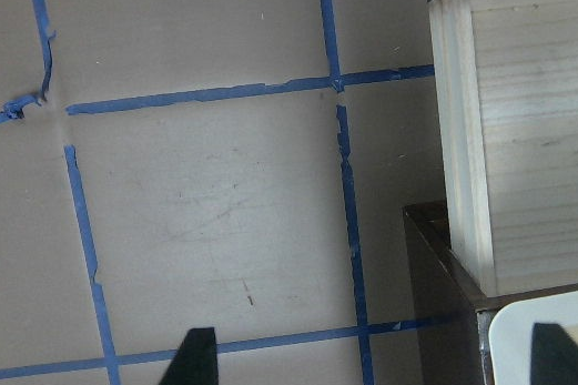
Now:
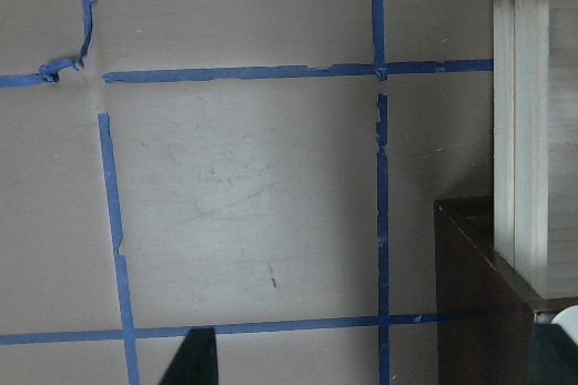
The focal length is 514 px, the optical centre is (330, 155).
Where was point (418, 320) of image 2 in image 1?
[398, 327]
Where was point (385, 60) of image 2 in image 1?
[340, 72]
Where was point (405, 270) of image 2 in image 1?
[380, 278]
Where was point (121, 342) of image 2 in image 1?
[104, 370]
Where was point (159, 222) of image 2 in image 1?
[131, 248]
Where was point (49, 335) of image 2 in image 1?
[33, 368]
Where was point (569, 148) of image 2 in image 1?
[516, 145]
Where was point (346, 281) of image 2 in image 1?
[322, 293]
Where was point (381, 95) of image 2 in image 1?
[339, 107]
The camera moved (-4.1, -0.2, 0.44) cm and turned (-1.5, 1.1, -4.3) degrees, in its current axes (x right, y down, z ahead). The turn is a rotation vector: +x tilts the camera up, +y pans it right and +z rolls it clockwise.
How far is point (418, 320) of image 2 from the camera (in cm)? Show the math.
Same point in image 1: (398, 327)
Lens distortion: small
Corrected for the turn = (398, 327) rotated by (1.5, -1.1, 4.3) degrees = (375, 316)
Disparity in x = 375 - 418 = -43 px
Pixels from centre = 375 - 330 = 45 px
Depth = (focal length * move right - pixels from centre * move ahead) / disparity = (514 * (-4.1) - 45 * 0.44) / (-43) = (-2107.4 - 19.8) / (-43) = -2127.2 / (-43) = 49.5 cm
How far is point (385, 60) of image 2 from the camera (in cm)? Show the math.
Same point in image 1: (340, 72)
Lens distortion: small
Corrected for the turn = (340, 72) rotated by (1.5, -1.1, 4.3) degrees = (337, 59)
Disparity in x = 337 - 385 = -48 px
Pixels from centre = 337 - 330 = 7 px
Depth = (focal length * move right - pixels from centre * move ahead) / disparity = (514 * (-4.1) - 7 * 0.44) / (-48) = (-2107.4 - 3.08) / (-48) = -2110.48 / (-48) = 44.0 cm
